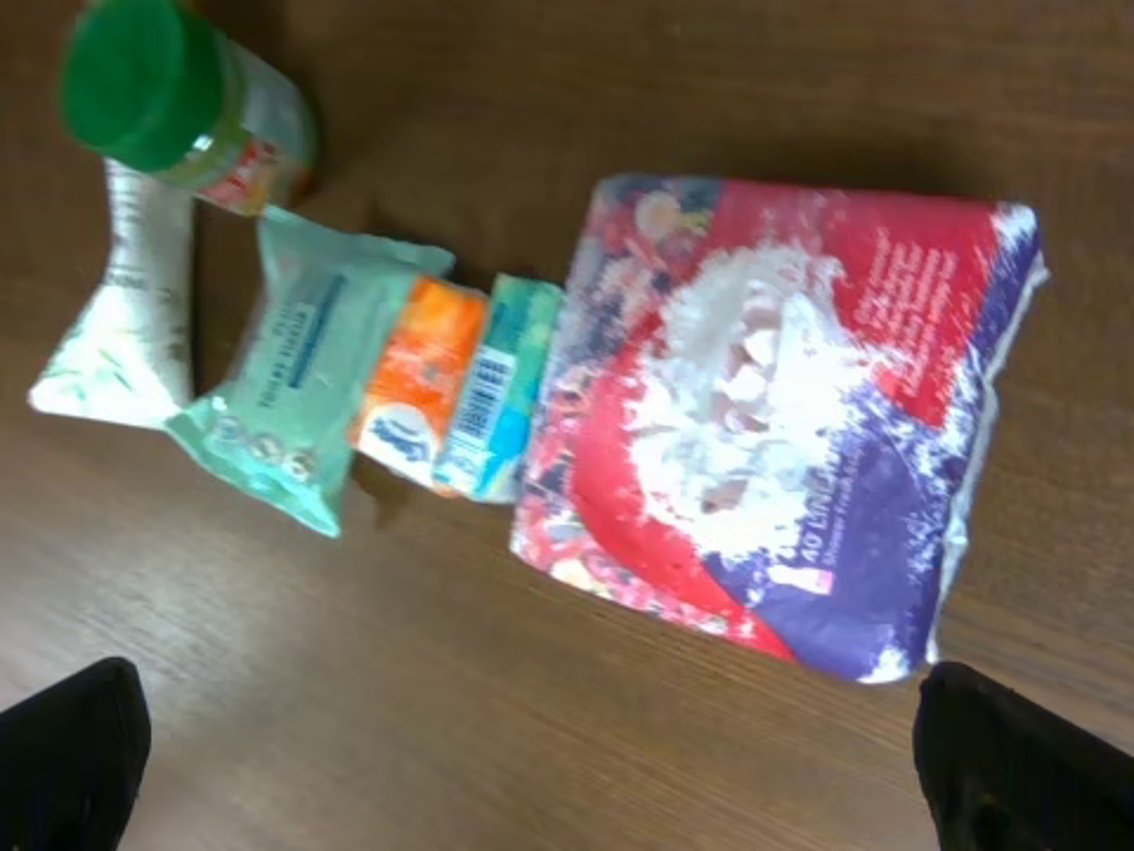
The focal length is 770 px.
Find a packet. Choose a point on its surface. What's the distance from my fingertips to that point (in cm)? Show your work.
Where the fingertips would meet: pixel (521, 705), depth ≈ 9.5 cm
Packet: pixel (263, 429), depth ≈ 29.7 cm
Forward = object depth - fingertip depth = 29.7 - 9.5 = 20.2 cm
Right of the fingertips ≈ -10.0 cm
Down from the fingertips ≈ -3.3 cm
Distance = √(forward² + right² + down²) = √(20.2² + (-10.0)² + (-3.3)²) = 22.8 cm
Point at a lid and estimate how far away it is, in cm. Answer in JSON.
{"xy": [142, 81], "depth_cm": 28.7}
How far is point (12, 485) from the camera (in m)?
0.430
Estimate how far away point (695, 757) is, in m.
0.270
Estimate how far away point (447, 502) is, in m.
0.317
